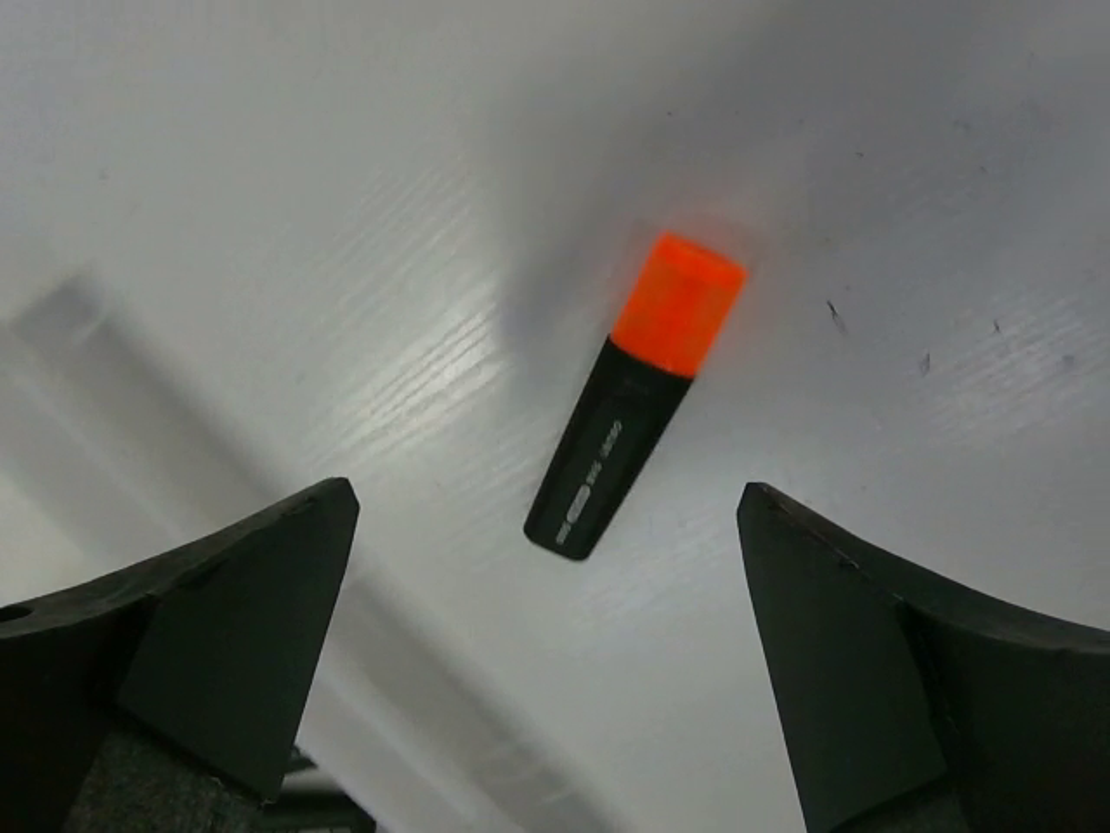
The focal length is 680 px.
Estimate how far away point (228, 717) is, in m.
0.10
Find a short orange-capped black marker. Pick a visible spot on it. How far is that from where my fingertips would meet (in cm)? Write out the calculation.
Where the fingertips would meet: pixel (543, 499), depth ≈ 14.9 cm
Short orange-capped black marker: pixel (687, 287), depth ≈ 18.1 cm
Ahead = object depth − fingertip depth = 18.1 − 14.9 = 3.2 cm
Right of the fingertips ≈ 3.7 cm
Down from the fingertips ≈ -5.2 cm
Straight-line distance = √(ahead² + right² + down²) = √(3.2² + 3.7² + (-5.2)²) = 7.1 cm
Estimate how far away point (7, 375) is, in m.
0.20
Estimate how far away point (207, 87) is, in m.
0.19
